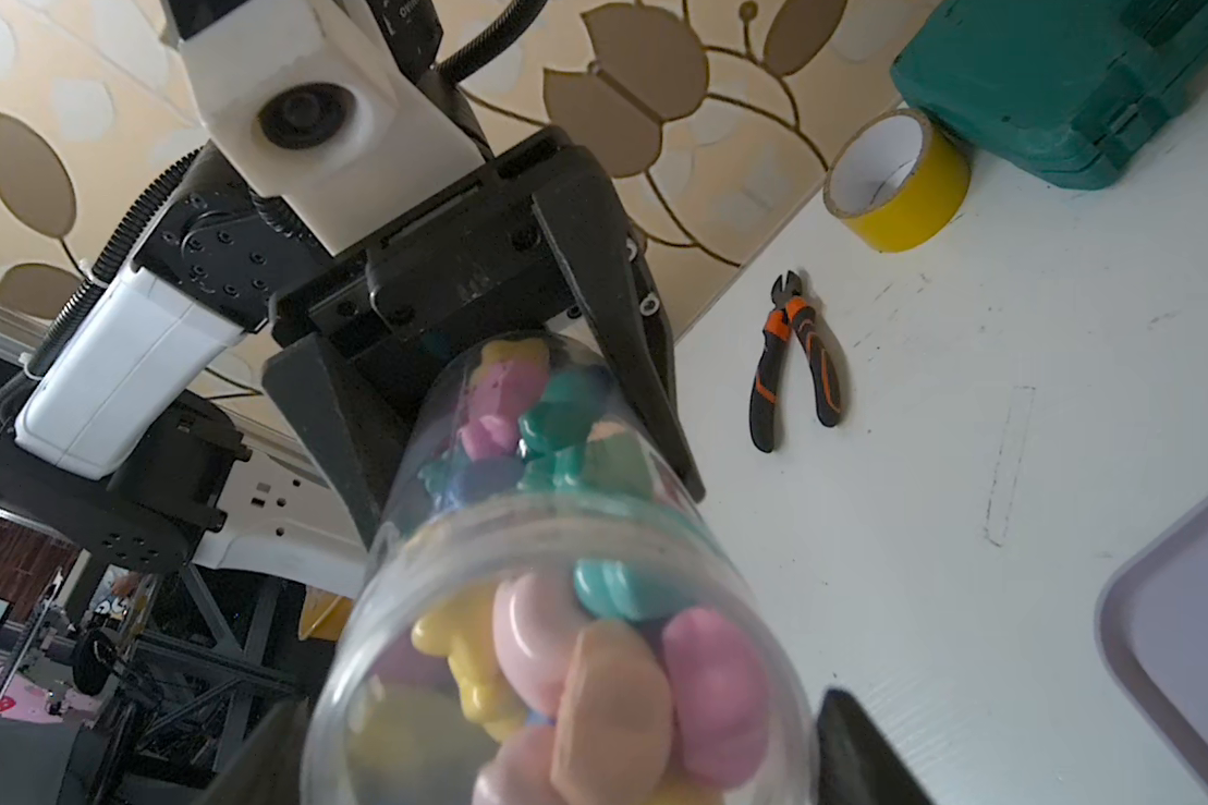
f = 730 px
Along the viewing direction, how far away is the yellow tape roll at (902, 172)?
54.6 centimetres
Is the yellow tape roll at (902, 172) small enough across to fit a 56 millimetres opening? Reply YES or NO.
NO
